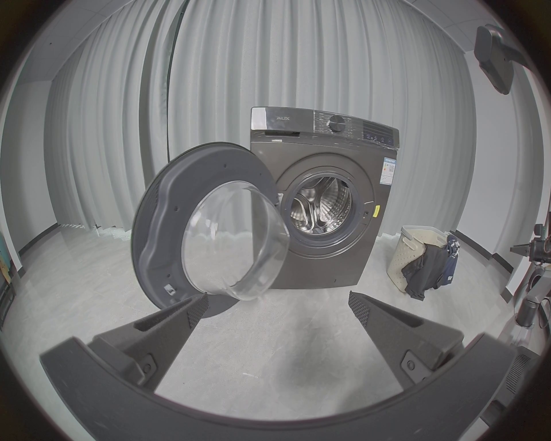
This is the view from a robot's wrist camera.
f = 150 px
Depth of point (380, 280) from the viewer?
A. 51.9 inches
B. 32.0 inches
B. 32.0 inches
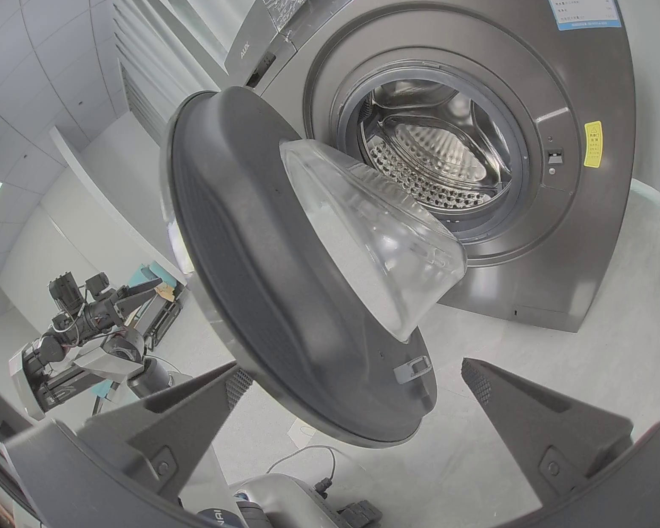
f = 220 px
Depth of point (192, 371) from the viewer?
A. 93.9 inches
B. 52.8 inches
B. 52.8 inches
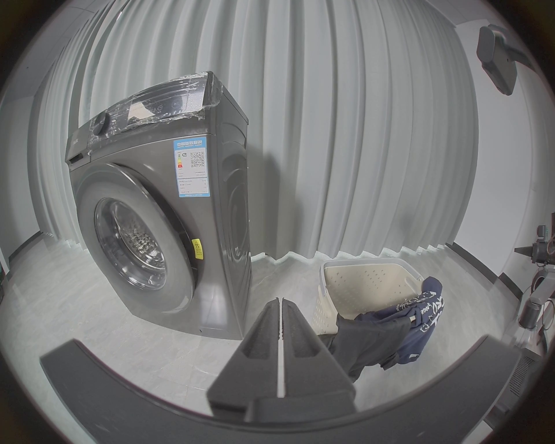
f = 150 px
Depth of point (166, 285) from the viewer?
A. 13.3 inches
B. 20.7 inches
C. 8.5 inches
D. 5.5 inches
A. 13.3 inches
